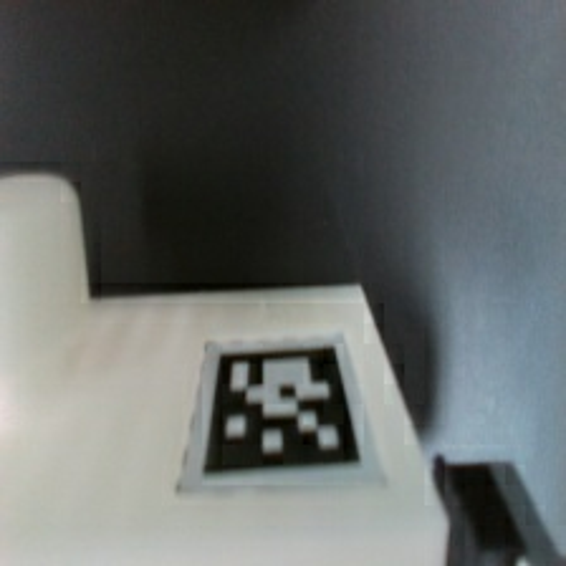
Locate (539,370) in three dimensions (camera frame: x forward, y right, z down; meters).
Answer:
(0.089, 0.056, 0.011)

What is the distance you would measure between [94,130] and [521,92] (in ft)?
0.270

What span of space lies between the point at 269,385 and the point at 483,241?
0.050 m

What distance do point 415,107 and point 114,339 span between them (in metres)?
0.061

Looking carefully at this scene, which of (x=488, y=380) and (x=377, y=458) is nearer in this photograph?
(x=377, y=458)

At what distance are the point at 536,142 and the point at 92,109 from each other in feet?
0.284

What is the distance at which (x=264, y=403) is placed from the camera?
59 mm

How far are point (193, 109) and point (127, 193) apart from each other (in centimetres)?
1.6

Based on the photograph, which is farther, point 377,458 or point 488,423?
point 488,423

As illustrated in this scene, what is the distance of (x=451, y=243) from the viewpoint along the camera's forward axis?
0.272 ft

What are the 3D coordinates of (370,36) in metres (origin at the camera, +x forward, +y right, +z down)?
(0.075, 0.016, -0.025)

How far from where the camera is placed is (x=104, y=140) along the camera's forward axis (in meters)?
0.076

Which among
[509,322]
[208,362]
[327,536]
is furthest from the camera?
[509,322]

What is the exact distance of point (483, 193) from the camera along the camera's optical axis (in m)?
0.081

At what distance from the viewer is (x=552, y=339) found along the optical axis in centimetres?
8.8

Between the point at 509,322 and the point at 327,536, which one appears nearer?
the point at 327,536

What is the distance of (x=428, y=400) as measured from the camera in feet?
0.293

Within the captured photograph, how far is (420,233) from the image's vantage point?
0.082m

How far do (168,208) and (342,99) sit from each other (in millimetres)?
36

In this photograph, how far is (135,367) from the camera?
65 millimetres

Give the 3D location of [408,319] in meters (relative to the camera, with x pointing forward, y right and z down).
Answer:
(0.085, 0.026, 0.005)

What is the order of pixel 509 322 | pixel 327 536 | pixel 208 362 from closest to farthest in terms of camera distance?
pixel 327 536 → pixel 208 362 → pixel 509 322

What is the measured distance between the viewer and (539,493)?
0.312ft
